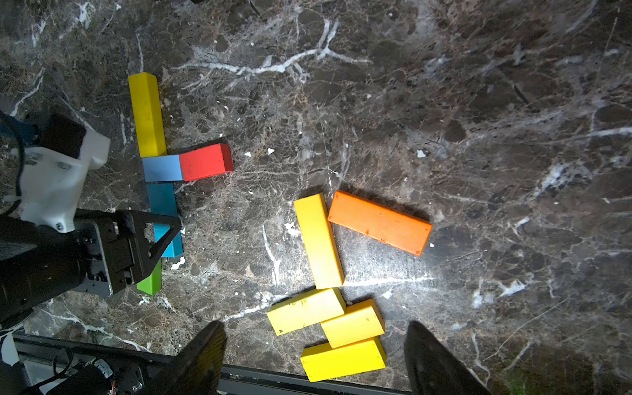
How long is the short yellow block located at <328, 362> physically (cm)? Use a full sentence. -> Along its longest axis, the short yellow block located at <328, 362> measures 9.1 centimeters.
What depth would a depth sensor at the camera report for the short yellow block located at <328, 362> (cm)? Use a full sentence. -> In camera coordinates, the short yellow block located at <328, 362> has a depth of 23.7 centimeters.
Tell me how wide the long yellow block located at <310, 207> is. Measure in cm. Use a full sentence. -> Side to side, the width of the long yellow block located at <310, 207> is about 3.0 centimeters.
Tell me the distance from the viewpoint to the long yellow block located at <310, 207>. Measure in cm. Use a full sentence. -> In camera coordinates, the long yellow block located at <310, 207> has a depth of 21.8 centimeters.
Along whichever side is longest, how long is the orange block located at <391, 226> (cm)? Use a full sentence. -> The overall length of the orange block located at <391, 226> works out to 8.8 centimeters.
